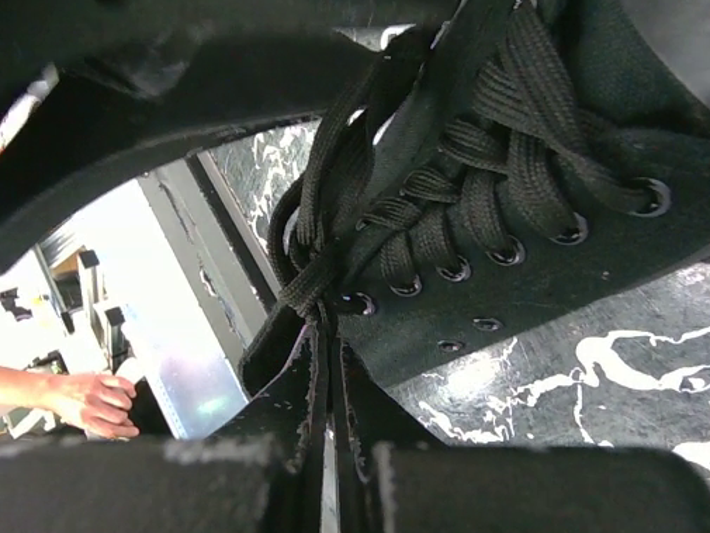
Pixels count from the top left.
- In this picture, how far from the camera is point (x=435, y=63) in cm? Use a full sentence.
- The camera is separated from point (x=435, y=63) by 15.2 centimeters.
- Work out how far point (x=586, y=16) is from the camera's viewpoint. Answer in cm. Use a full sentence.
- The camera is separated from point (x=586, y=16) by 10.4 centimeters.
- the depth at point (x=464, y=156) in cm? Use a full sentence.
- Point (x=464, y=156) sits 12.6 centimeters from the camera.
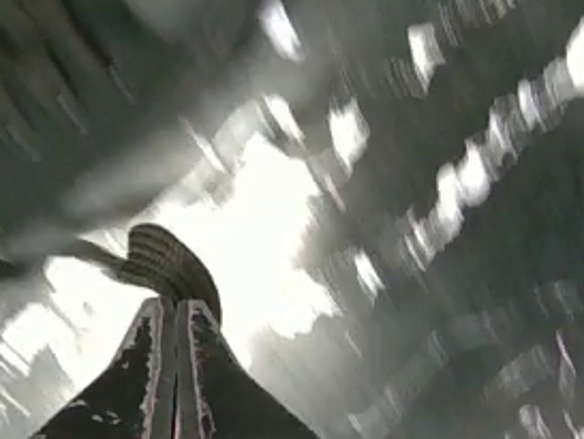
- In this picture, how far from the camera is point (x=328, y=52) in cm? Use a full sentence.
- The camera is separated from point (x=328, y=52) by 27.2 centimeters.
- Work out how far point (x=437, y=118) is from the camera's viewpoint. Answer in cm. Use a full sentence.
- The camera is separated from point (x=437, y=118) by 27.1 centimeters.
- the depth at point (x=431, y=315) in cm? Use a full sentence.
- Point (x=431, y=315) sits 28.0 centimeters from the camera.
